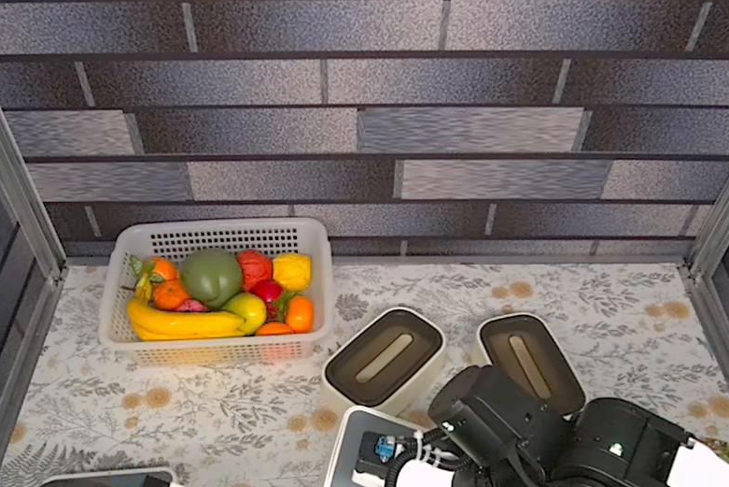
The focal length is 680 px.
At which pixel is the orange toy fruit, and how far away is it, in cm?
(300, 312), 108.5 cm
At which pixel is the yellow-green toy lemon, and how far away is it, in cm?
(248, 305), 106.1 cm
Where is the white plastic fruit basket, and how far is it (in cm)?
(179, 290), 110.0 cm
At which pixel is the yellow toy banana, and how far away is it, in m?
(149, 324), 1.020 m
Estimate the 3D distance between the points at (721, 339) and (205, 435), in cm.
89.8
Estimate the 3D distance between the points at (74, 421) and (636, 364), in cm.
88.9
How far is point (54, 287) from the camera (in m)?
1.259
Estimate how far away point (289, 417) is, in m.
1.029
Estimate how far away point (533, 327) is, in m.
1.058
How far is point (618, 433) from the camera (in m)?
0.469
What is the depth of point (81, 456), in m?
0.986
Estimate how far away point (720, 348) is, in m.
1.154
